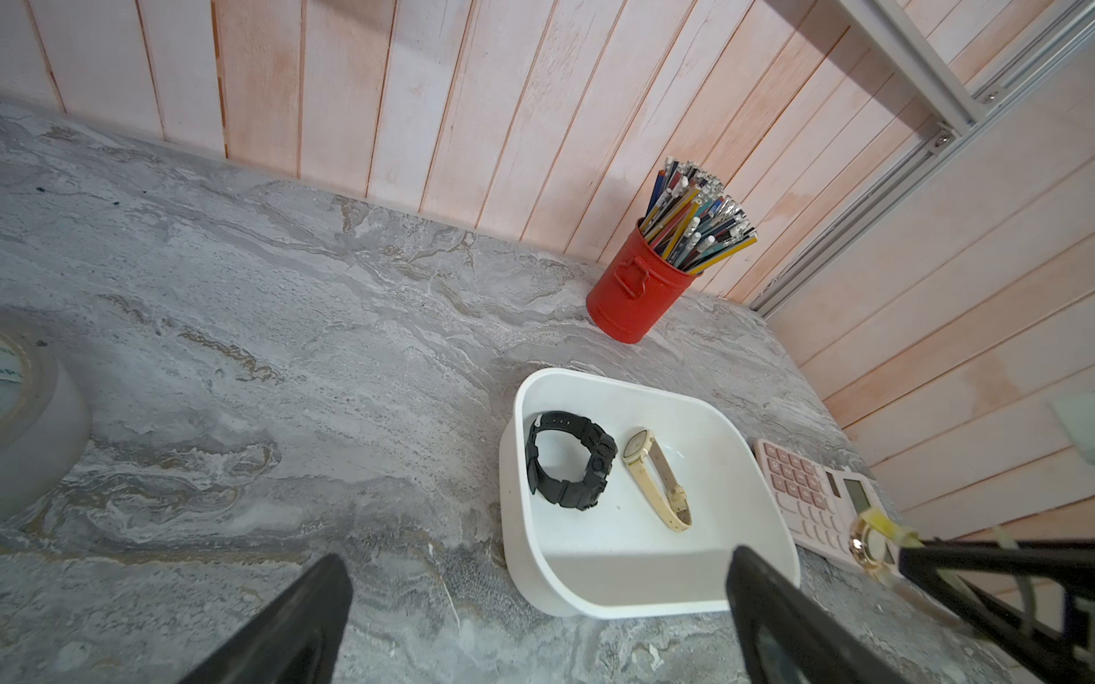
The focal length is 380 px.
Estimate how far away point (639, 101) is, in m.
0.458
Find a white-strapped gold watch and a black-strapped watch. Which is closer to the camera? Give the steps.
White-strapped gold watch: pixel (670, 507), depth ≈ 34.9 cm
Black-strapped watch: pixel (575, 495), depth ≈ 29.1 cm
Depths: 29.1 < 34.9
Closer: black-strapped watch
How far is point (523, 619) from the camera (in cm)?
25.0
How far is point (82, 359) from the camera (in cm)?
22.8
